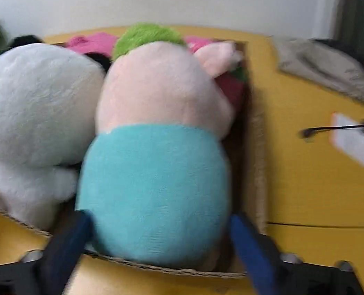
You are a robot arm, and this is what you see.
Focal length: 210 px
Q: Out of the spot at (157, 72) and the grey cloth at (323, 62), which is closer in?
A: The spot at (157, 72) is nearer the lens.
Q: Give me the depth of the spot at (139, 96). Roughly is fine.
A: Around 12 cm.
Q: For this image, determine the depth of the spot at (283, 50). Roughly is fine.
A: About 50 cm.
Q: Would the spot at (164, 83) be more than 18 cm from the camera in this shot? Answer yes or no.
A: no
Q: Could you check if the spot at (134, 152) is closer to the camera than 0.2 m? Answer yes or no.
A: yes
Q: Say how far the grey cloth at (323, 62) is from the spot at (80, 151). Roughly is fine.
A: Approximately 58 cm.
